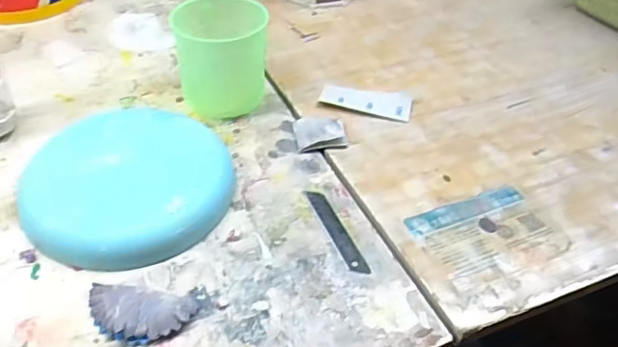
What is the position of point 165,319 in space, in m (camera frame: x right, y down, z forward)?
(-0.102, 0.104, 0.374)

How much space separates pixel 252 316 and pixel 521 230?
0.791 feet

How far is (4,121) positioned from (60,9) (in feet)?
0.892

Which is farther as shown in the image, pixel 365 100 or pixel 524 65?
pixel 524 65

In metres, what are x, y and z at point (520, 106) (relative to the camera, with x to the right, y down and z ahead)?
(0.228, -0.073, 0.593)

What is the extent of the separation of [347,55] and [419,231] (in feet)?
0.930

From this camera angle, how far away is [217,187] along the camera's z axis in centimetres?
46.2

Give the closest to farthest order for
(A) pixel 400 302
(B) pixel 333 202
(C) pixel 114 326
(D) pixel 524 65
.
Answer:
(C) pixel 114 326
(A) pixel 400 302
(B) pixel 333 202
(D) pixel 524 65

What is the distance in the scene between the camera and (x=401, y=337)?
0.389 meters

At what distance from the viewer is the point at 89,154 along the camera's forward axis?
468 millimetres

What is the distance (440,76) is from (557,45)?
0.178 m

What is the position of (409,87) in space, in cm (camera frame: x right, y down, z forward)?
(11.5, -9.8, 61.9)

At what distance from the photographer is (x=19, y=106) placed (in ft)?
1.818

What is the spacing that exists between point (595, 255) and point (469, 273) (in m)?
0.110

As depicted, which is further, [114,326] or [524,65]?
[524,65]

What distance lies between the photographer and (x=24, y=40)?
2.152 feet

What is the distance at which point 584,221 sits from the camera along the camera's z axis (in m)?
0.483

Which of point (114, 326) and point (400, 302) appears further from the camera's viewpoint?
point (400, 302)

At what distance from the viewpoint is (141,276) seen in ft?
1.342

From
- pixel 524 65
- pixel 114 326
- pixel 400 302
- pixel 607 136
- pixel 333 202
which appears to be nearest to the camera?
pixel 114 326

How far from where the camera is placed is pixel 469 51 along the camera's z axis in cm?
69.0

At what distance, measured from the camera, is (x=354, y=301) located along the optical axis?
408 millimetres

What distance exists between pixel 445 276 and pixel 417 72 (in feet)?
0.973
